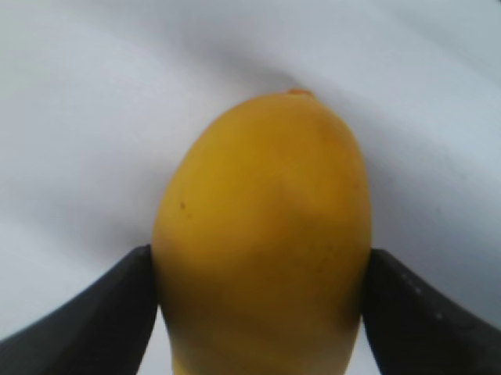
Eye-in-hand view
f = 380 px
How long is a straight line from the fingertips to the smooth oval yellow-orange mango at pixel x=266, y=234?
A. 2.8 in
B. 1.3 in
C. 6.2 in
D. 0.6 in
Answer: B.
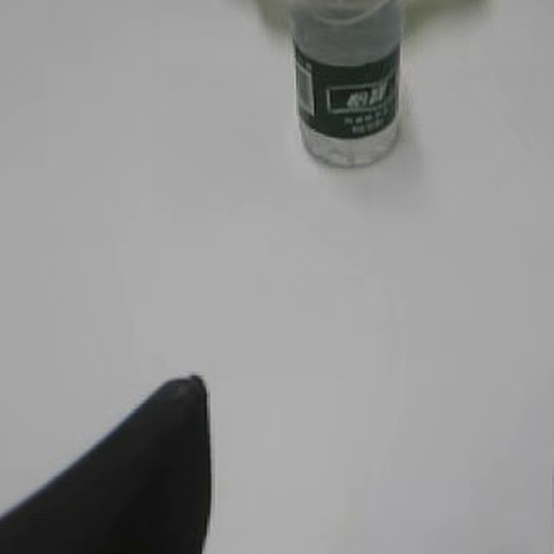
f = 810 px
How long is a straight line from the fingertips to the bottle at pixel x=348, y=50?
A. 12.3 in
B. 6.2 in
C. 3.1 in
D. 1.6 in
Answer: A.
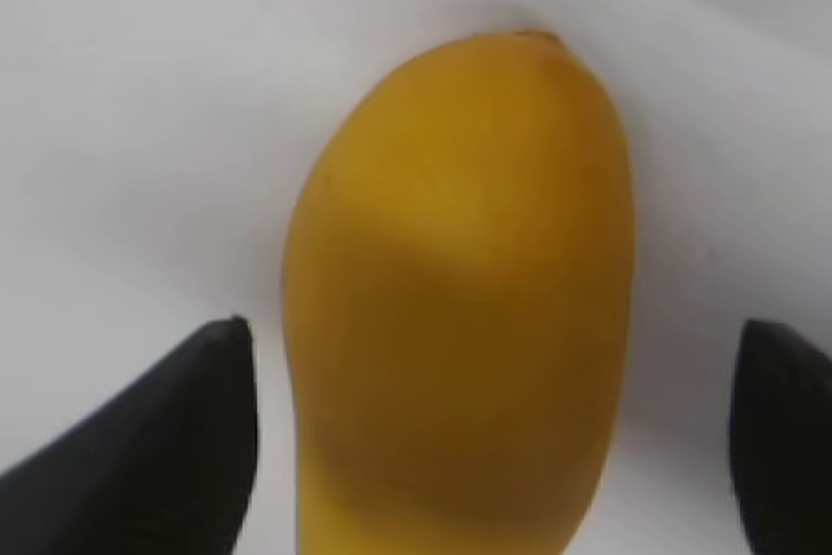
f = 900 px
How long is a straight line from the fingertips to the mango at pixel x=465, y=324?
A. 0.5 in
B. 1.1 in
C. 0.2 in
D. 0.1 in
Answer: B.
